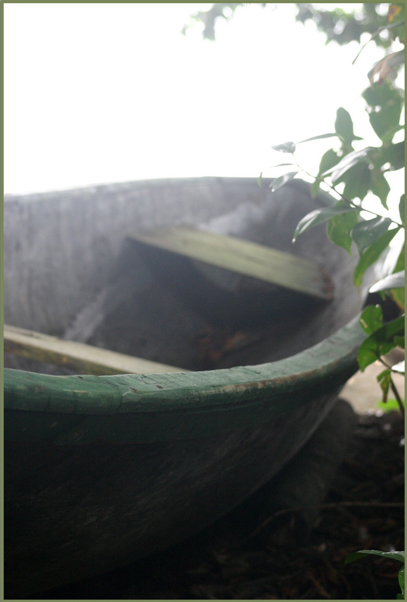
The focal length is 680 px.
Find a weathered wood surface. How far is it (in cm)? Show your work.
Location: (241, 258)
Endpoints: (131, 235), (329, 283)
Span in the image = sqrt((329 - 131)**2 + (283 - 235)**2) = 204 px
Actual span ~ 77.7 cm
Distance from the camera = focal length * actual span / span in the image = 680 * 77.7 / 204 = 259.0 cm
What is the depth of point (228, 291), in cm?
266.1
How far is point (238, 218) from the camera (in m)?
3.286
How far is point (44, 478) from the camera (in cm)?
103.0
